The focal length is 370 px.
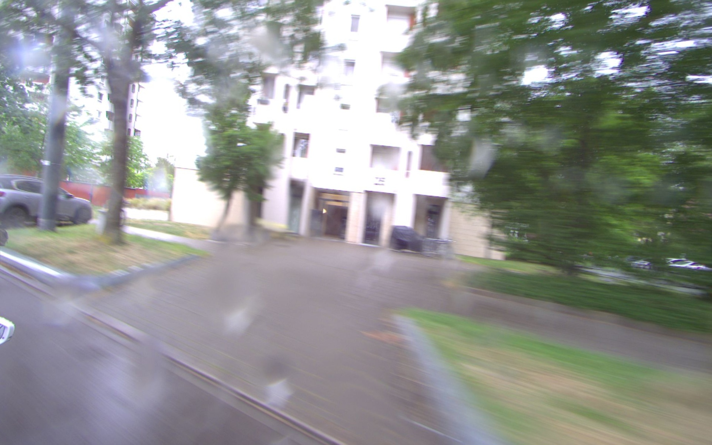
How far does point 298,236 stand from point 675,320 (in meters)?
17.0

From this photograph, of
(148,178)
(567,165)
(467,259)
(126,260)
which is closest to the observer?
(126,260)

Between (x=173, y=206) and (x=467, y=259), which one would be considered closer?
(x=467, y=259)

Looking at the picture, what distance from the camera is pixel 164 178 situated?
59.4m

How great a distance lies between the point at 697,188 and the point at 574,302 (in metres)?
3.52

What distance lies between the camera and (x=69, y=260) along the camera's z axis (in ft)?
21.7

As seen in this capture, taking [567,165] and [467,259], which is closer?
[567,165]

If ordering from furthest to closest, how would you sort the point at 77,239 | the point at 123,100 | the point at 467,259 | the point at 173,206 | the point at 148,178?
the point at 148,178 → the point at 173,206 → the point at 467,259 → the point at 77,239 → the point at 123,100

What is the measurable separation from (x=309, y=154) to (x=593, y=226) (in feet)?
52.9

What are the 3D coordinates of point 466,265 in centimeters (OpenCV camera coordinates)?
(470, 136, 1582)

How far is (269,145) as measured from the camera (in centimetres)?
1615

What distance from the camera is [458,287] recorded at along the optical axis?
8961mm

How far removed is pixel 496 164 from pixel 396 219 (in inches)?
494

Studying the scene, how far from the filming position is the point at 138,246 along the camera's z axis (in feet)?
28.3

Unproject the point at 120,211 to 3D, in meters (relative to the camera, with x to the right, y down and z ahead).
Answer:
(-5.25, -0.45, 8.12)

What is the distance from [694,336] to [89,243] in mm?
11953

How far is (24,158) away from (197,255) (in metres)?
25.7

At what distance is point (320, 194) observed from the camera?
25248mm

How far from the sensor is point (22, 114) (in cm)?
2370

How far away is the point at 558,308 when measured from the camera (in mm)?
7743

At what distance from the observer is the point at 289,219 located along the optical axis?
73.9 feet

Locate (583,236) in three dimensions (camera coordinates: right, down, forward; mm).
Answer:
(5251, 82, 8521)

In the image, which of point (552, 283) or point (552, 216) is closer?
point (552, 283)
